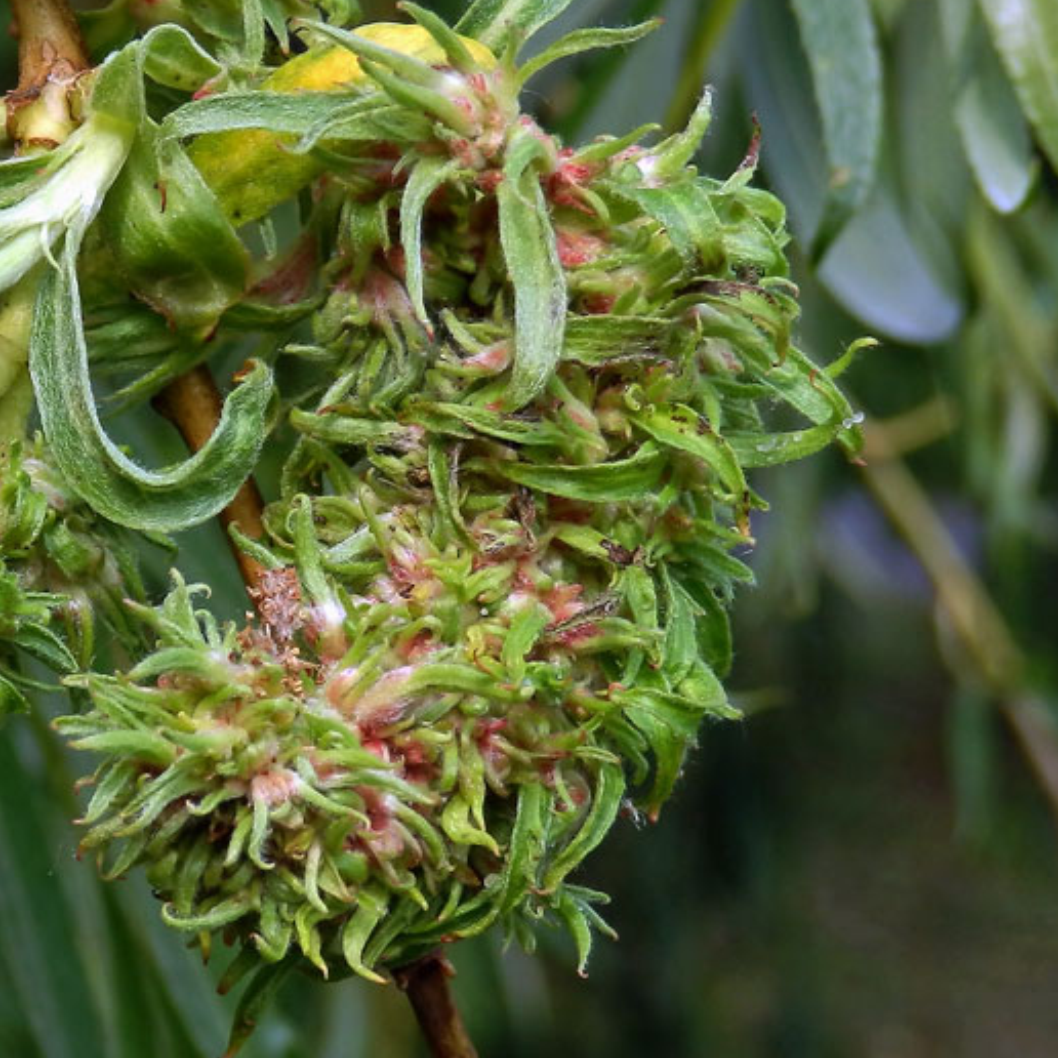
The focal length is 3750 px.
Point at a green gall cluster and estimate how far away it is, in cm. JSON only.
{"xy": [470, 538], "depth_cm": 20.8}
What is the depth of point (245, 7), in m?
0.225
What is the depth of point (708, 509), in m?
0.210
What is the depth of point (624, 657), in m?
0.207
